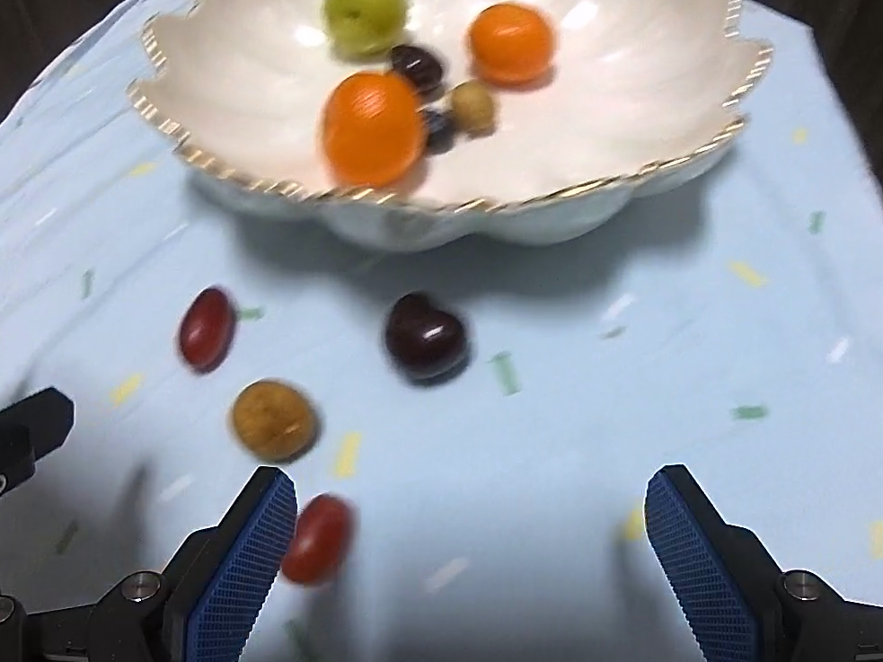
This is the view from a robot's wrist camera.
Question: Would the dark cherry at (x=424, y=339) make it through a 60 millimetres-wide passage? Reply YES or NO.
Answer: YES.

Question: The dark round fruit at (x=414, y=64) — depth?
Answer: 242 millimetres.

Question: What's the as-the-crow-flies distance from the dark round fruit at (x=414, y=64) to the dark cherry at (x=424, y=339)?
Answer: 144 millimetres.

